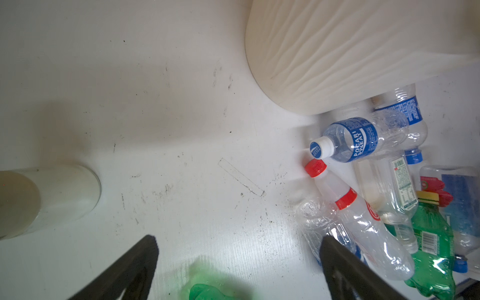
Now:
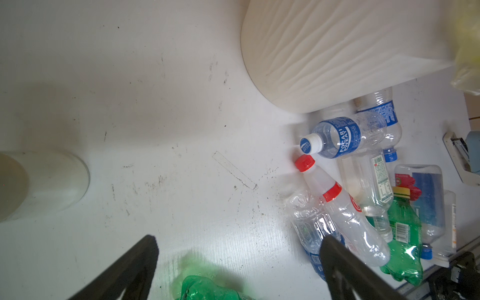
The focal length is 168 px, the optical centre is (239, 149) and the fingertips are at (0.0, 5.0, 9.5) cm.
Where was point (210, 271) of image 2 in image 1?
[218, 280]
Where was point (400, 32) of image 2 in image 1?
[415, 28]
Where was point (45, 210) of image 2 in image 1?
[59, 221]
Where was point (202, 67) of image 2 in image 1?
[206, 74]
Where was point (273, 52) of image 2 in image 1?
[276, 54]
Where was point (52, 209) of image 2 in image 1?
[66, 219]
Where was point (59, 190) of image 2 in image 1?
[71, 201]
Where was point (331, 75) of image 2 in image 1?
[339, 76]
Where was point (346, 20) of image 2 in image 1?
[350, 18]
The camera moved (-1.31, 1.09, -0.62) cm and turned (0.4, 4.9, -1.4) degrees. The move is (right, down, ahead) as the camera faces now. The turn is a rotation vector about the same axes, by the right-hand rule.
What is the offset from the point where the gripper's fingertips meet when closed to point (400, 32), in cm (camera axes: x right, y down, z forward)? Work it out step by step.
Match in image 1: (415, 28)
Lens distortion: small
Without the rotation = (415, 28) rotated by (-0.4, -4.9, 1.4) degrees = (389, 43)
Parallax in x = 389 - 400 = -11 px
Pixels from centre = 389 - 239 = 150 px
Depth = (focal length · move right - pixels from centre · move ahead) / parallax = (168 · (-1.31) - 150 · (-0.62)) / (-11) = (-220.08 - (-93)) / (-11) = -127.08 / (-11) = 11.6 cm
Right of the camera ≈ 11.2 cm
Down from the camera ≈ -7.6 cm
Offset = (right, down, depth) - fingertips = (11.2, -7.6, 11.6) - (0.0, 5.0, 9.5) = (11.2, -12.6, 2.1) cm
Between the fingers? no
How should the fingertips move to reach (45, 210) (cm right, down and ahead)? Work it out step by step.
Match in image 1: (59, 221)
Lens distortion: small
Without the rotation = (59, 221) rotated by (-0.4, -4.9, 1.4) degrees = (22, 225)
Parallax in x = 22 - 45 = -23 px
Pixels from centre = 22 - 239 = -217 px
Depth = (focal length · move right - pixels from centre · move ahead) / parallax = (168 · (-1.31) - (-217) · (-0.62)) / (-23) = (-220.08 - 134.54) / (-23) = -354.62 / (-23) = 15.4 cm
Right of the camera ≈ -17.8 cm
Down from the camera ≈ 5.2 cm
Offset = (right, down, depth) - fingertips = (-17.8, 5.2, 15.4) - (0.0, 5.0, 9.5) = (-17.8, 0.2, 5.9) cm
Between the fingers? no
